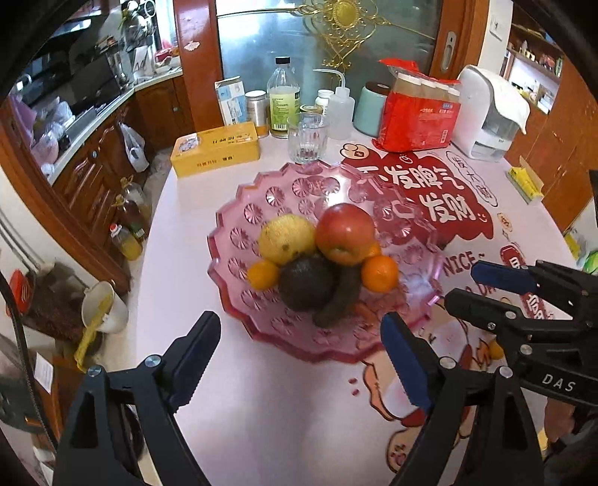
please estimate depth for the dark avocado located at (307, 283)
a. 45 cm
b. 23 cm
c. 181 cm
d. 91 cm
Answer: b
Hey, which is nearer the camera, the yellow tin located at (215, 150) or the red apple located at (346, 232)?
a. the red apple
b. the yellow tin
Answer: a
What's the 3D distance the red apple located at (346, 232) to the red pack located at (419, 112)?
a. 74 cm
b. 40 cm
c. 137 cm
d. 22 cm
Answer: b
